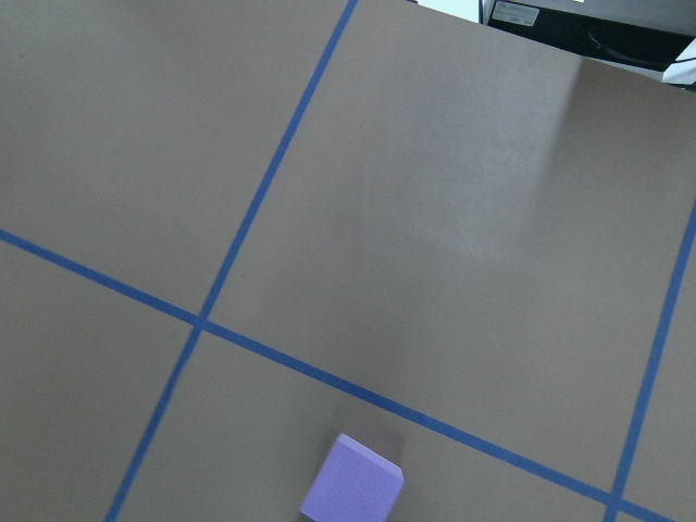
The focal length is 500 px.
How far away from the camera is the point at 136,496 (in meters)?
0.454

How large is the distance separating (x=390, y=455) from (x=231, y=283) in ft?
0.720

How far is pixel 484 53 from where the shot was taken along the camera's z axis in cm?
52.7

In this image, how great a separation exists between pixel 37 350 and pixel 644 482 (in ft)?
1.872

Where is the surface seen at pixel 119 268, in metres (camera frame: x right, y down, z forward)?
(-0.229, 0.009, 0.501)

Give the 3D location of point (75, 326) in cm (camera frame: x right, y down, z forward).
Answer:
(-26.7, 6.6, 49.1)

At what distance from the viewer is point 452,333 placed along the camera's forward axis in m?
0.468

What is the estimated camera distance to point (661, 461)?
433 millimetres

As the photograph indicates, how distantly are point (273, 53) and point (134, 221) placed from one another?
0.231 metres

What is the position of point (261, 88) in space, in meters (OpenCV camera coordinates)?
(-0.092, -0.182, 0.535)

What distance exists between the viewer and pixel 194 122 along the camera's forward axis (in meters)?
0.531

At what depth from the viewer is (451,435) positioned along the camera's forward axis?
44.8 centimetres

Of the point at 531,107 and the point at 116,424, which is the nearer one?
the point at 116,424

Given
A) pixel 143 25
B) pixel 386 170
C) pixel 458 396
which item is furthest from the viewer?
pixel 143 25

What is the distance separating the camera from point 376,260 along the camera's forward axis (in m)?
0.487

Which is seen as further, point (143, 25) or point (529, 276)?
point (143, 25)

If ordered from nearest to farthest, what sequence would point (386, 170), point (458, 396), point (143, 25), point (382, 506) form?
1. point (382, 506)
2. point (458, 396)
3. point (386, 170)
4. point (143, 25)

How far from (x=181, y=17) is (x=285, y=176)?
0.227m

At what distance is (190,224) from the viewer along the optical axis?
0.507m

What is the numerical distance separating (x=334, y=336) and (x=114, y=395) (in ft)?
0.706

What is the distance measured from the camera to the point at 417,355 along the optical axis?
0.465 metres

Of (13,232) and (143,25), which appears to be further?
(143,25)

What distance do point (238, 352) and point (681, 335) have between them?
0.408m
